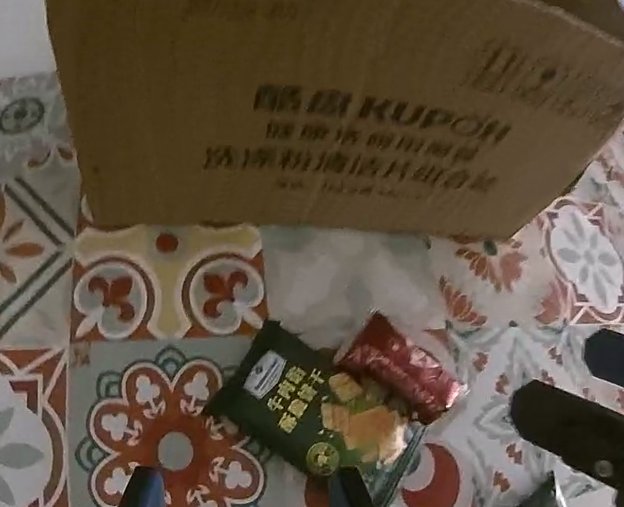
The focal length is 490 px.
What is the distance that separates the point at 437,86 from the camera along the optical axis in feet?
0.54

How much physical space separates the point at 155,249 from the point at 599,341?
0.644ft

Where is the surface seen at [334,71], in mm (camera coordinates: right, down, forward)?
(9, -61, 156)

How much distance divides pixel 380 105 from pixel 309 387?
0.379ft

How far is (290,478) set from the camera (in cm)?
18.6

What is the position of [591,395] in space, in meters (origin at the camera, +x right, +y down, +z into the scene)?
(0.170, 0.074, 0.247)

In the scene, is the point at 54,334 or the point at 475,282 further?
the point at 475,282

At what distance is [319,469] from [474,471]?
3.22 inches

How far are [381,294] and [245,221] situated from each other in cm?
7.6

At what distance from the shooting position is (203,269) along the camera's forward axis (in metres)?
0.22

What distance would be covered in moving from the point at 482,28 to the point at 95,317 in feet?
0.63

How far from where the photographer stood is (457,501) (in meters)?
0.20

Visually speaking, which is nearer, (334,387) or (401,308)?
(334,387)

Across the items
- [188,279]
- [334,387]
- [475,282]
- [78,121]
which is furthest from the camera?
[475,282]

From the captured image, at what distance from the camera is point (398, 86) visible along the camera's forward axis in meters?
0.16

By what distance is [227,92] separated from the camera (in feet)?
0.52

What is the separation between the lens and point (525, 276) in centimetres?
27.4

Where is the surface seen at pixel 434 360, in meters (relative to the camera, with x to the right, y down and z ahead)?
(0.060, 0.050, 0.229)

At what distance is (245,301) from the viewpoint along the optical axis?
0.725 ft

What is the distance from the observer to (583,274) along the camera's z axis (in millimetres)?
291

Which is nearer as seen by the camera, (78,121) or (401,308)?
(78,121)

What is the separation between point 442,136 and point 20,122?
231 mm

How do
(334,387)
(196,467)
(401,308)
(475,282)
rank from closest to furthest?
(196,467), (334,387), (401,308), (475,282)
